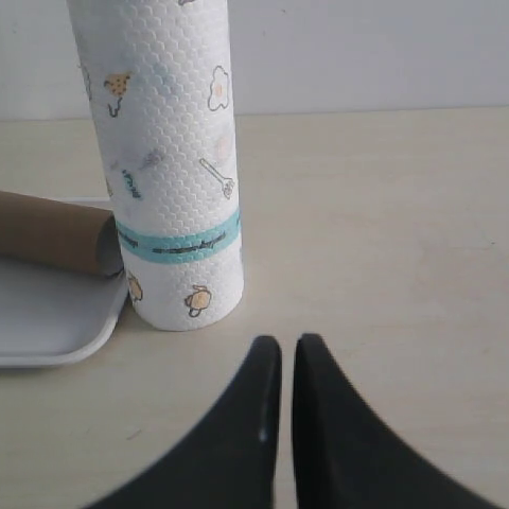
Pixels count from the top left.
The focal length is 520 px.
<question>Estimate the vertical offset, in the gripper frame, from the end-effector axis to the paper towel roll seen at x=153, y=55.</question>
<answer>63 mm up</answer>
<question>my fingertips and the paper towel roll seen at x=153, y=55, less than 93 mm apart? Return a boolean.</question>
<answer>False</answer>
